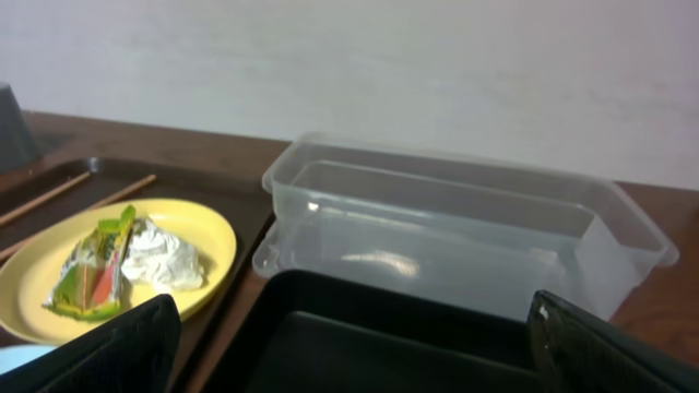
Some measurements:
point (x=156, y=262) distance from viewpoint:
0.290 metres
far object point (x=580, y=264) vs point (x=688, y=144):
point (x=688, y=144)
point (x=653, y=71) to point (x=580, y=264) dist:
0.364 metres
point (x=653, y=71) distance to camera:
0.496 metres
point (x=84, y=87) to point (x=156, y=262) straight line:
0.505 metres
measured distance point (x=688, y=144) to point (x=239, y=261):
0.675 metres
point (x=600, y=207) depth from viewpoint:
0.333 metres
